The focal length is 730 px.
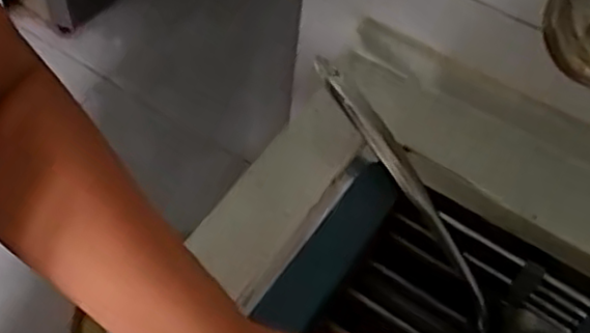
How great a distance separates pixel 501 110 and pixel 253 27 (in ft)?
3.709

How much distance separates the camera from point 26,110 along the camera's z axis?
0.362 meters

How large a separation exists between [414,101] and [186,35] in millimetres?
1068

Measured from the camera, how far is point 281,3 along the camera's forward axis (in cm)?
173.4

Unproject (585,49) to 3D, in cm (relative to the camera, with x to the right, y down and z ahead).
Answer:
(18.7, -7.6, 47.2)

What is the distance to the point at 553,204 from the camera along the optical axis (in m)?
0.684

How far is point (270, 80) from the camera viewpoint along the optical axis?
5.463ft

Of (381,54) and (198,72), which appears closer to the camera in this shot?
(381,54)

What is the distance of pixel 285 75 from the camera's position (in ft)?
5.490

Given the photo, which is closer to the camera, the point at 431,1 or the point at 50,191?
the point at 50,191

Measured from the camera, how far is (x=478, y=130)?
2.229ft

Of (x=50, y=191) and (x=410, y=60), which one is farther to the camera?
(x=410, y=60)

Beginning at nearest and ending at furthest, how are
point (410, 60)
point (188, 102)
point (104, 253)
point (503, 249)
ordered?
point (104, 253), point (503, 249), point (410, 60), point (188, 102)

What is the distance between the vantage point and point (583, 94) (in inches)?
23.68

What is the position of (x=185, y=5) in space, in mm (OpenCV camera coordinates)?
(-256, -375, 1689)

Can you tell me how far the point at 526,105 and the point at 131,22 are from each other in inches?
45.93

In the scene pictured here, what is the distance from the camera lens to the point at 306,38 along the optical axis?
72.0cm

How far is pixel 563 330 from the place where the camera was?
0.626 m

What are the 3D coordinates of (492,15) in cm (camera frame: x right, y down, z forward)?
(16.1, -12.4, 59.7)

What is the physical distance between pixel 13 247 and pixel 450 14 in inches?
15.76

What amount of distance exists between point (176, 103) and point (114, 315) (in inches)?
49.32

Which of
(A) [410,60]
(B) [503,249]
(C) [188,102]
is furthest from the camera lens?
(C) [188,102]

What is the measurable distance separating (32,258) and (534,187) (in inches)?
18.71
